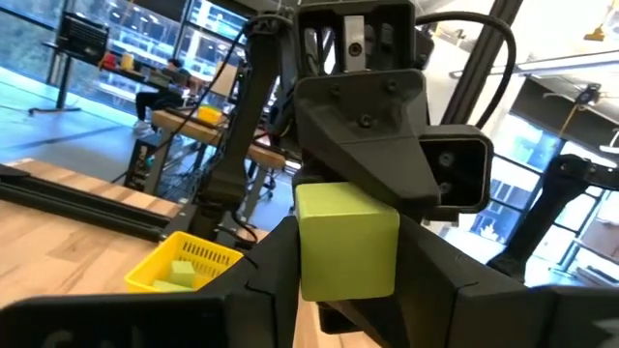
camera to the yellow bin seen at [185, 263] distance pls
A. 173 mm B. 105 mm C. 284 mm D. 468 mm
D
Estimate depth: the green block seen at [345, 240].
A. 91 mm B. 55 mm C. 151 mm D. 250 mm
A
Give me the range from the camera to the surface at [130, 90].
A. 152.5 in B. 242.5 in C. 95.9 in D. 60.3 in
A
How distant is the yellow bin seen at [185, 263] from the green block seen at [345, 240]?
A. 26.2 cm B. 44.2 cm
B
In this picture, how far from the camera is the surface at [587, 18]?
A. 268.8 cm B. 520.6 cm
A
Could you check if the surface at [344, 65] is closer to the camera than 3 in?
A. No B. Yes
A
